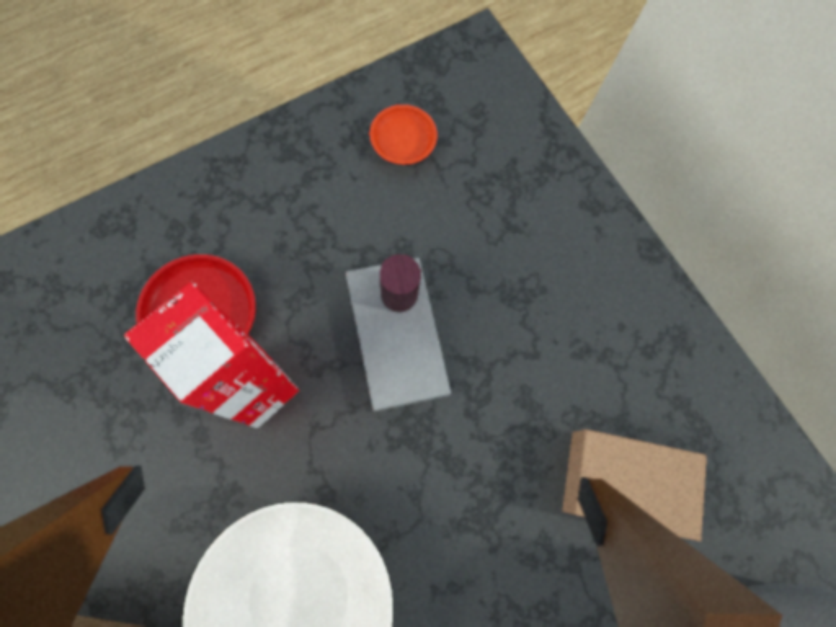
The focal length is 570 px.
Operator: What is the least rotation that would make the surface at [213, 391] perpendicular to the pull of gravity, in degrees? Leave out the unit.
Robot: 90
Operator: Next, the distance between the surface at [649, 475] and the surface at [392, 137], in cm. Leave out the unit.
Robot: 33.6
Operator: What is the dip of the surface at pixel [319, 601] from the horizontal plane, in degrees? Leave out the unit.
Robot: 0
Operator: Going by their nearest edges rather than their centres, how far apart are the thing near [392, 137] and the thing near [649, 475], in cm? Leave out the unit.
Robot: 25.2
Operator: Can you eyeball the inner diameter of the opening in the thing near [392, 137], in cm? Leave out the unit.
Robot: 5.2
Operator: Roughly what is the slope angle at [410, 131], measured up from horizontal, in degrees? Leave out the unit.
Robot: 0
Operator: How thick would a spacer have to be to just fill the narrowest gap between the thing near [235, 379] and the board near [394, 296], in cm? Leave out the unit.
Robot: 5.2
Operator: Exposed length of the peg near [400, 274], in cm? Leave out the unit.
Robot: 4.7
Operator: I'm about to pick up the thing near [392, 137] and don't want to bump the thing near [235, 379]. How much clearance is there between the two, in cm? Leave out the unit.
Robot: 18.6
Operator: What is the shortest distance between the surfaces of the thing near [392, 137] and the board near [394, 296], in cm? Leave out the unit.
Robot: 8.6
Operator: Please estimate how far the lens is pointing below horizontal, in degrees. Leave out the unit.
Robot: 74
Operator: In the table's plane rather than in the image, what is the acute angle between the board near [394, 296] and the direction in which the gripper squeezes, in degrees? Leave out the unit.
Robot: 76
